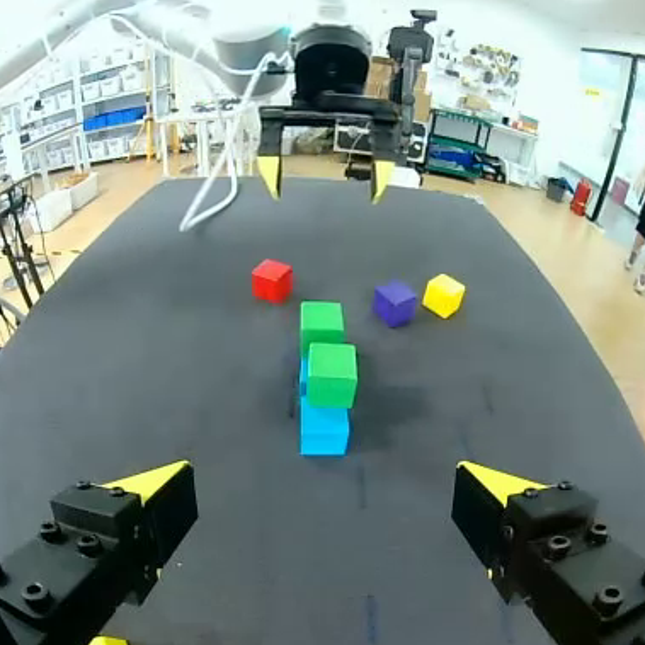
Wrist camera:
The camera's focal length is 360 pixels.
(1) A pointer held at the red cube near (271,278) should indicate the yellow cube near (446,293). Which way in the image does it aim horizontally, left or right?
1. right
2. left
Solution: 1.
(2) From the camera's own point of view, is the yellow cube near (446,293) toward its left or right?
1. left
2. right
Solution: 2.
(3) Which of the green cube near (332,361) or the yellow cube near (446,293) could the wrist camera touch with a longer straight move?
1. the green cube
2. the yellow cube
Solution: 2.
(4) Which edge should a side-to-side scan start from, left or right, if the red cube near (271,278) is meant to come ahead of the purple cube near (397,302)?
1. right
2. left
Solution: 2.
